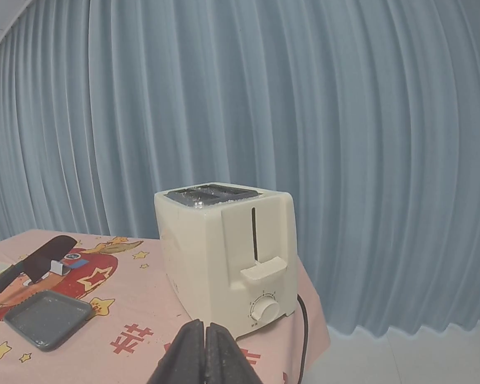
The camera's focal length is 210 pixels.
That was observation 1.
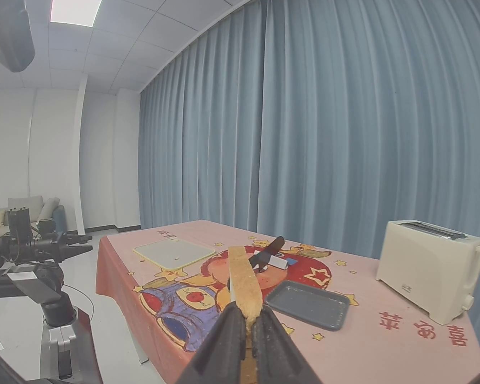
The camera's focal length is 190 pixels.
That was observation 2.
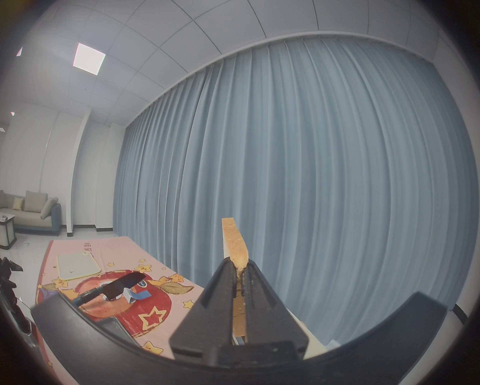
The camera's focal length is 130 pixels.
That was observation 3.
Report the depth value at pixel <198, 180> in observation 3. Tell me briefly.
That's 110.5 cm.
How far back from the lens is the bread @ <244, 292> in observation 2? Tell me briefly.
About 8.9 cm.
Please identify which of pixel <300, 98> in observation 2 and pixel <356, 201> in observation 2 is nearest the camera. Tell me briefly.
Going with pixel <356, 201> in observation 2.
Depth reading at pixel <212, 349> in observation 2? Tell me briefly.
Approximately 5.4 cm.
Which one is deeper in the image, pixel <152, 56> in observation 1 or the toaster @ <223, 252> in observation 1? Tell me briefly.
Pixel <152, 56> in observation 1 is deeper.
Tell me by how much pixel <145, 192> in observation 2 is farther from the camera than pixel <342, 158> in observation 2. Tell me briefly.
That's about 223.4 cm.
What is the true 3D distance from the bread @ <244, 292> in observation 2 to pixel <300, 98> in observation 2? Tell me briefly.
roughly 140.7 cm
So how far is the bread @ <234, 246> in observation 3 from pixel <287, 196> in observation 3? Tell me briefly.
Somewhere around 76.4 cm.
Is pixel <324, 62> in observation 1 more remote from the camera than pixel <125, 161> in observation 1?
No
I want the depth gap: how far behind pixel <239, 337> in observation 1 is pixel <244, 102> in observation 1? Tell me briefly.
That's about 73.9 cm.
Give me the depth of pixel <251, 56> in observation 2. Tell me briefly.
It's 148.2 cm away.
